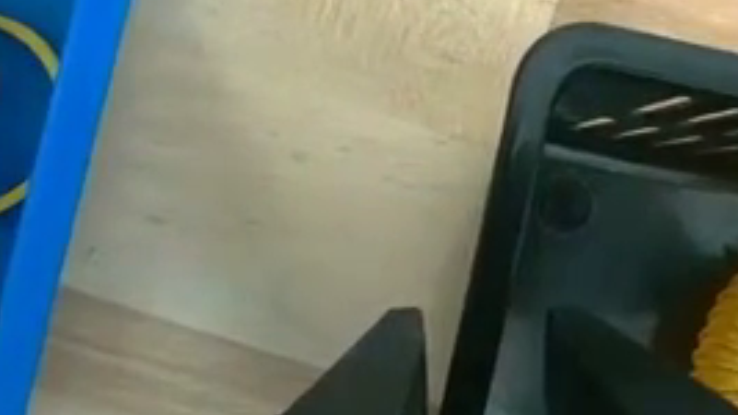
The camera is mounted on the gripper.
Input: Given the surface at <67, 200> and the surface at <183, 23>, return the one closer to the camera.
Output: the surface at <67, 200>
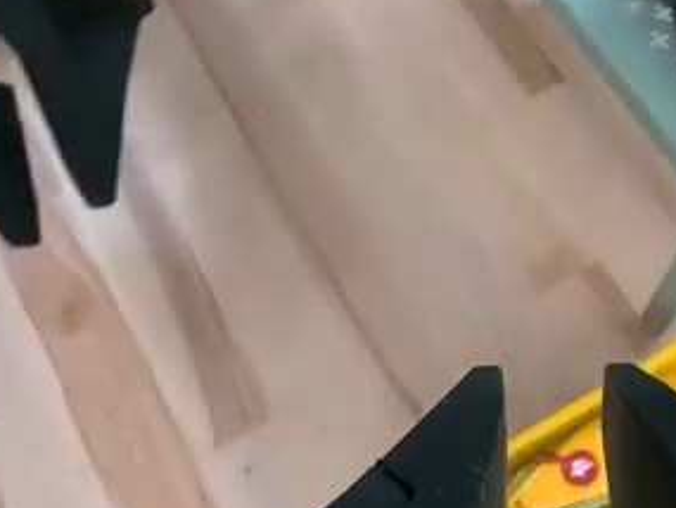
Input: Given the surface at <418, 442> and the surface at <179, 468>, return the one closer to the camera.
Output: the surface at <418, 442>
